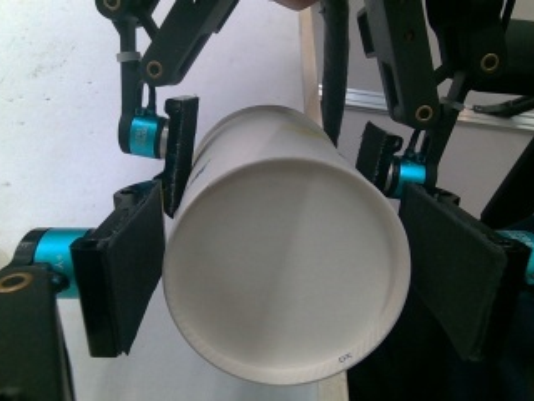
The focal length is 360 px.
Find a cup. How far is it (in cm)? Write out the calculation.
Position in the image: (286, 268)
Opposite edges: (186, 338), (361, 175)
Apparent size = sqrt((361 - 186)^2 + (338 - 175)^2) = 239 px
Physical size ≈ 5.2 cm
Depth = focal length * physical size / apparent size = 360 * 5.2 / 239 = 7.8 cm
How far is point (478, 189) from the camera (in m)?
0.971
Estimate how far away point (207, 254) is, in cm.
7.8
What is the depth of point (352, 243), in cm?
7.8
